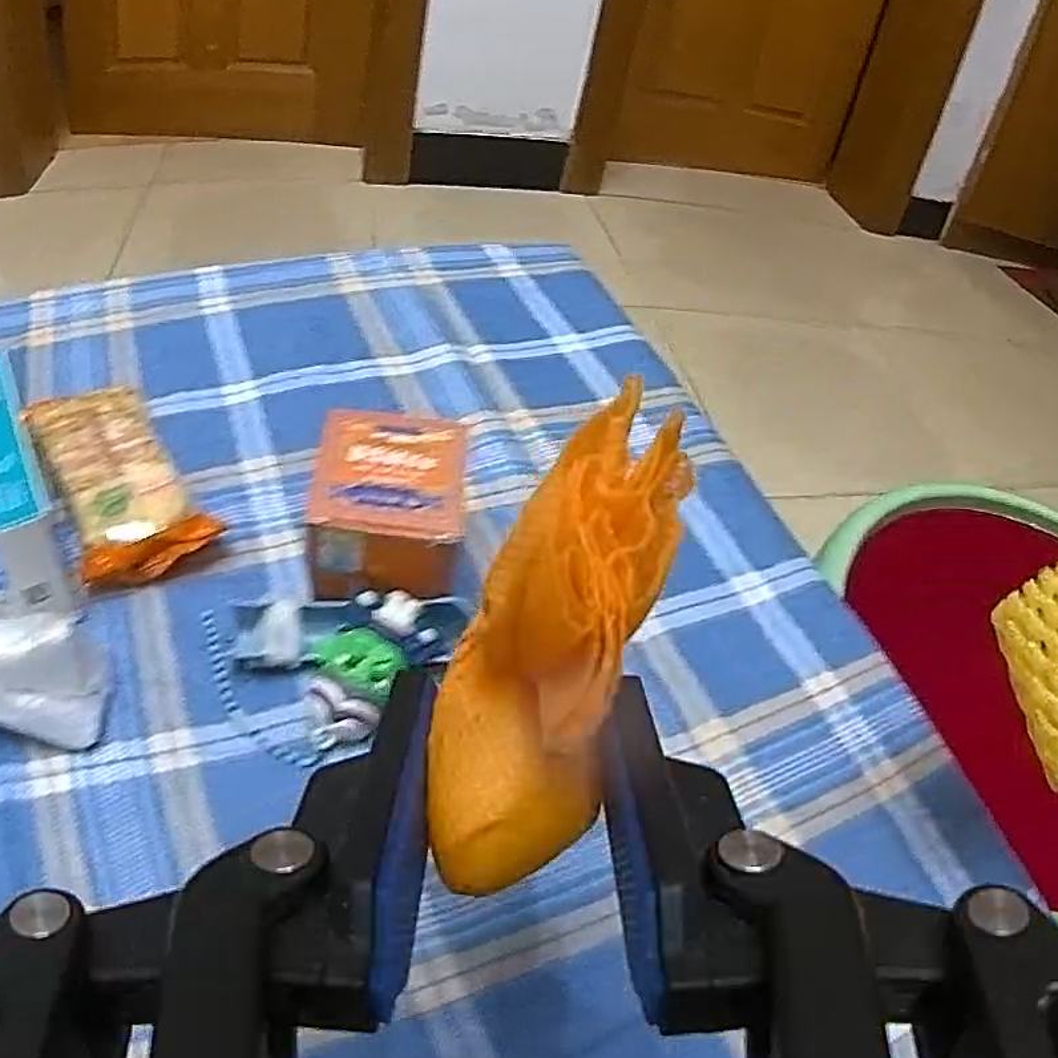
> Verify: width of the orange carton > 0.02 m?
yes
> distance from the orange carton at 387,492 to the teal-and-white box at 3,463 in m? Round it.
0.12
> Can you tell how far the teal-and-white box is from the camera in m? Round it.
0.21
